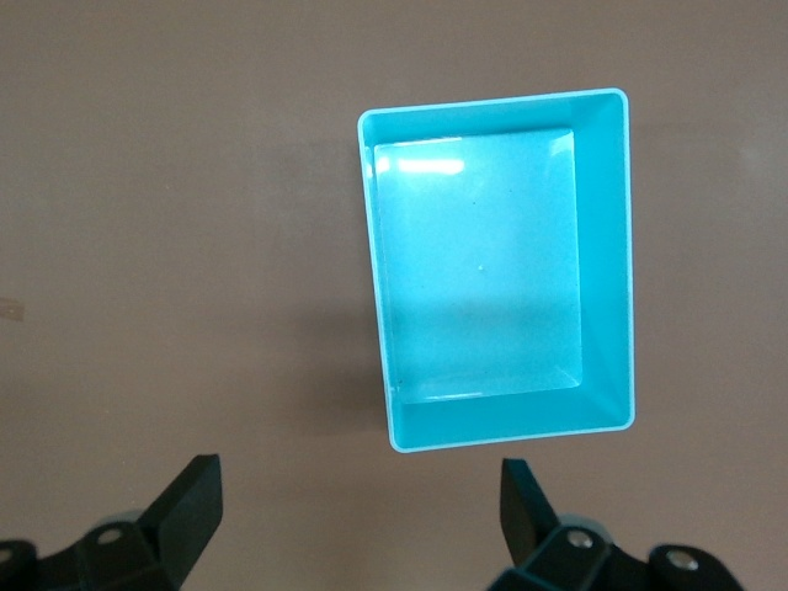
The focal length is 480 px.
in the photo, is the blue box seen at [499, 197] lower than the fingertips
No.

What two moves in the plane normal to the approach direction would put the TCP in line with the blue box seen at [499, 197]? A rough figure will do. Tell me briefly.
You'd go 13 cm to the right and 13 cm up.

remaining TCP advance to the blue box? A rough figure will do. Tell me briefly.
Roughly 38 cm.

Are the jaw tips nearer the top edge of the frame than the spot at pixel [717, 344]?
No.

